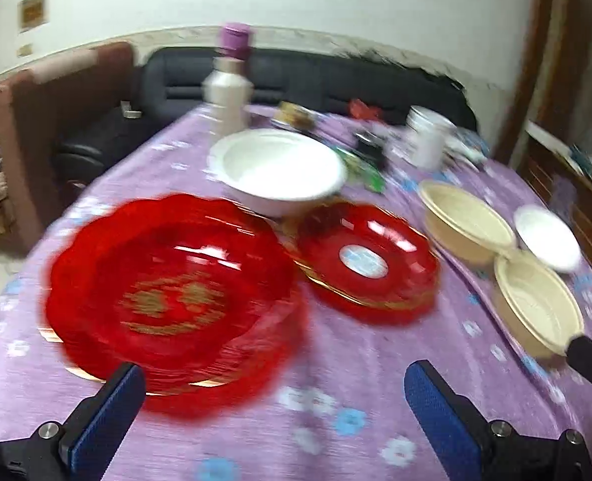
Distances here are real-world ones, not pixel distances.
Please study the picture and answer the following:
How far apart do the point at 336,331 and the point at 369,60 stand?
5.436 ft

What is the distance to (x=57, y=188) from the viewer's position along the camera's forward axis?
109.5cm

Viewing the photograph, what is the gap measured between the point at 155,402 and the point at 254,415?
0.229ft

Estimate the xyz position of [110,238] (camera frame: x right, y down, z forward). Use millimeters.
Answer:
(-172, -6, 251)

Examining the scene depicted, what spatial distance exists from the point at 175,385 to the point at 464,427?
181 mm

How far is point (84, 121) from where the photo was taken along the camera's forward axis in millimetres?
1166

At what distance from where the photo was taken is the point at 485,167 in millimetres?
668

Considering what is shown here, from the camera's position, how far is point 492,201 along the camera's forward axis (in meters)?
0.516

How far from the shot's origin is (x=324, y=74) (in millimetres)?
1385

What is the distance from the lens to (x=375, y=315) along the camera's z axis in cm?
27.1

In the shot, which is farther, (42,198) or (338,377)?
(42,198)

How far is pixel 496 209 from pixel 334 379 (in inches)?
19.09

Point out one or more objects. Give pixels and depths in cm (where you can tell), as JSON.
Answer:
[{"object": "small white bowl", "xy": [546, 238]}, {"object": "large red plate", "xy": [172, 295], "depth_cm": 24.8}, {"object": "armchair", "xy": [40, 120], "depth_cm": 87.2}]

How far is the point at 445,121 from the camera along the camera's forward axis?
1.758ft

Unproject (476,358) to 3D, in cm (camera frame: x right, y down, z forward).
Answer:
(17.8, 10.8, 24.5)

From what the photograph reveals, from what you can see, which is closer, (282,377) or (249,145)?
(282,377)

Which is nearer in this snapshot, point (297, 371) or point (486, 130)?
point (297, 371)

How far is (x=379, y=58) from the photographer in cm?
145.5
